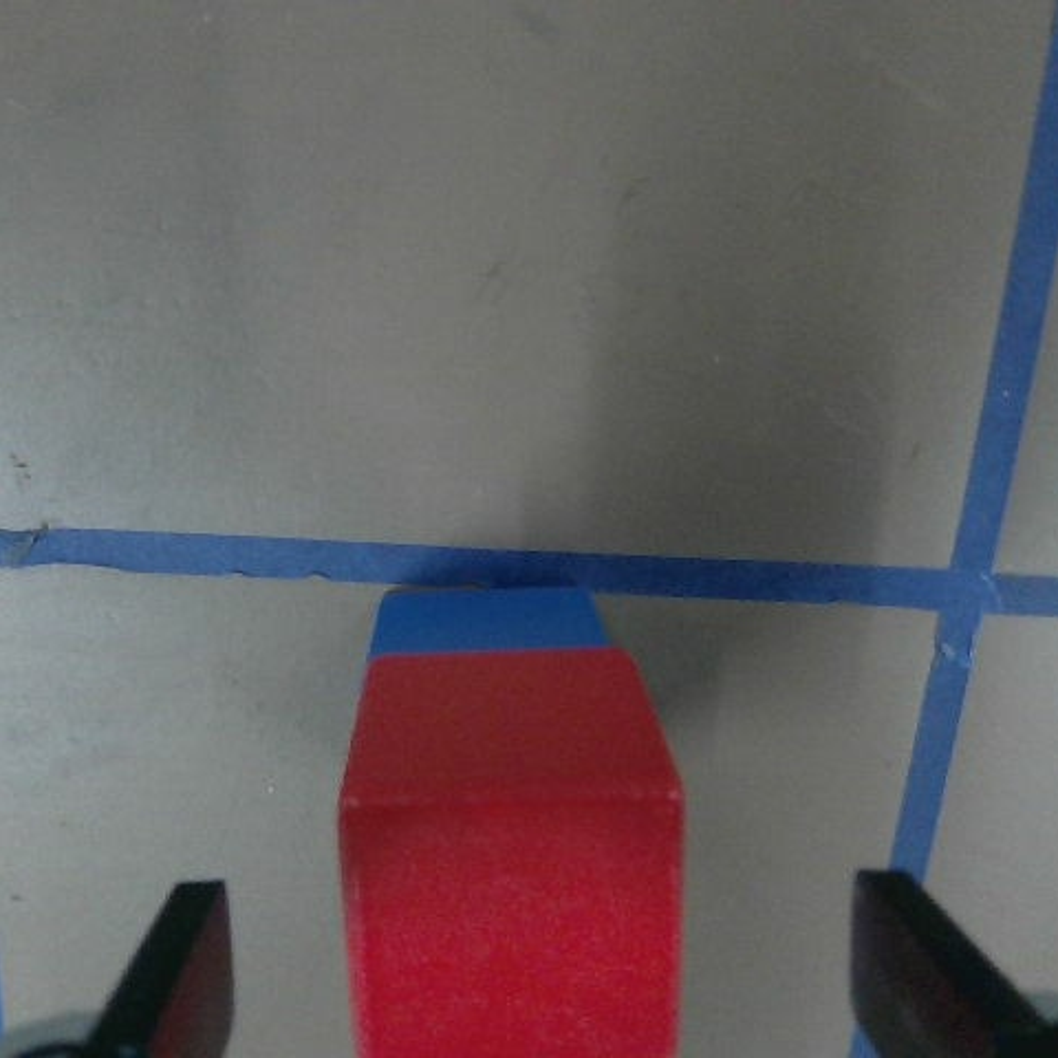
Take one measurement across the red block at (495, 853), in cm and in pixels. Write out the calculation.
True size ≈ 4.8 cm
Edges: (342, 853), (679, 853)
Apparent size = 679 - 342 = 337 px
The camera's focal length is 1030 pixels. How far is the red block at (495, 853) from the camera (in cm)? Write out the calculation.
Depth = focal length · true size / apparent size = 1030 · 4.8 / 337 = 14.7 cm
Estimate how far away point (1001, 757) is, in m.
0.249
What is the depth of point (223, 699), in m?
0.245
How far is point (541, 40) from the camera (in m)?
0.203
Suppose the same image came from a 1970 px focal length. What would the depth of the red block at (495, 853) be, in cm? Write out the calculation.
Depth = focal length · true size / apparent size = 1970 · 4.8 / 337 = 28.1 cm
